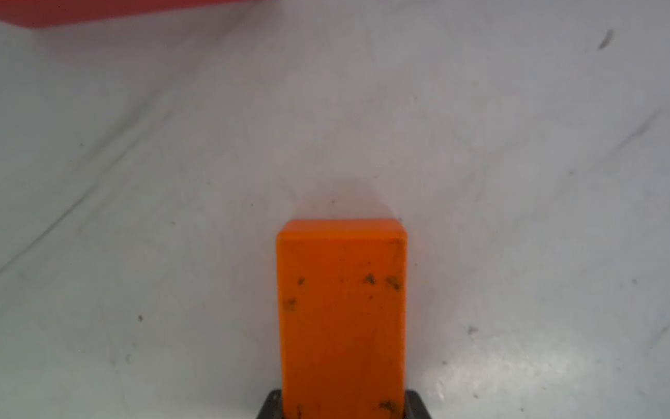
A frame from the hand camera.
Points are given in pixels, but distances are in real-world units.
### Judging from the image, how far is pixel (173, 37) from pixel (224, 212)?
0.038 metres

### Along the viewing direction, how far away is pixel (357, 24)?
0.075 metres

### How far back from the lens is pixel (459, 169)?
0.081 metres

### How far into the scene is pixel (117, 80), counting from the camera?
0.079 metres

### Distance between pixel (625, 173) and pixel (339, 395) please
0.080 metres

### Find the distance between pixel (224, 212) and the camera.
0.085 metres

